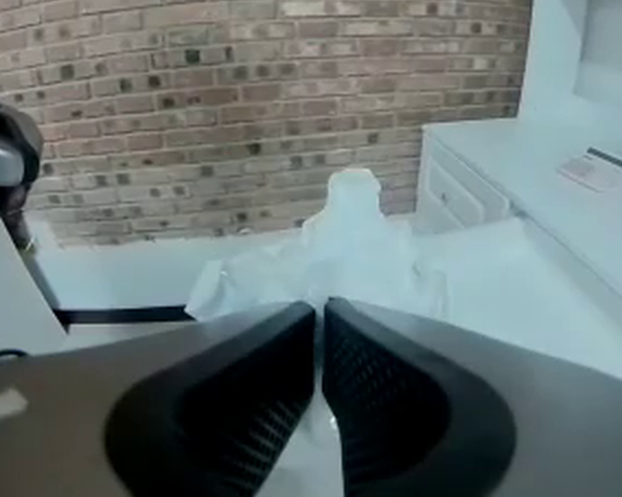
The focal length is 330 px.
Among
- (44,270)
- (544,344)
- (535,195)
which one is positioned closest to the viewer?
(544,344)

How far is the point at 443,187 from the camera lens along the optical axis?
0.85 meters

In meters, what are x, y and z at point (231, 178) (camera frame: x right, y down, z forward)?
(-0.257, -0.215, 1.026)

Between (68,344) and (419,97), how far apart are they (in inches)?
63.26

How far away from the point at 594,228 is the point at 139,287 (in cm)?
137.7

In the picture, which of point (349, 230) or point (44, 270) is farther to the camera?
point (44, 270)

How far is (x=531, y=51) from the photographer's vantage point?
0.76 m

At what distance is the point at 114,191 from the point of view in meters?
0.99

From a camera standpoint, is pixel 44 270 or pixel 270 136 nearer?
pixel 270 136

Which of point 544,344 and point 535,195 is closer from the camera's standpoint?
point 544,344

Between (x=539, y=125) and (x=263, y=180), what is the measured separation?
35.03 inches

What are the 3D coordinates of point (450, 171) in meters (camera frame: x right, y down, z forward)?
(0.361, -0.184, 0.798)

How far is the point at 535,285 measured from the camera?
0.55 m

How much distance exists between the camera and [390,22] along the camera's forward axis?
77.4cm

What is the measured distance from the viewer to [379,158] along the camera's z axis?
106.2cm

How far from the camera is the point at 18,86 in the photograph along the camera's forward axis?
0.72m

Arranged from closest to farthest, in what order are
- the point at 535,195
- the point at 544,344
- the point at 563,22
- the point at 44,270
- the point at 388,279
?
the point at 388,279 → the point at 544,344 → the point at 535,195 → the point at 563,22 → the point at 44,270

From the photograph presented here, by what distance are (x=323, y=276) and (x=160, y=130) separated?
95.1 cm

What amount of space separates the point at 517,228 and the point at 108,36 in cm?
110.9

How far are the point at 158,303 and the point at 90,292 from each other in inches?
10.69

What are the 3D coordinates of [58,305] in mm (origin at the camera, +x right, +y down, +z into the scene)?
(-1016, 289, 1220)

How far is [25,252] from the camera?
1039 millimetres

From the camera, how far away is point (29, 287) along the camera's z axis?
3.339 ft
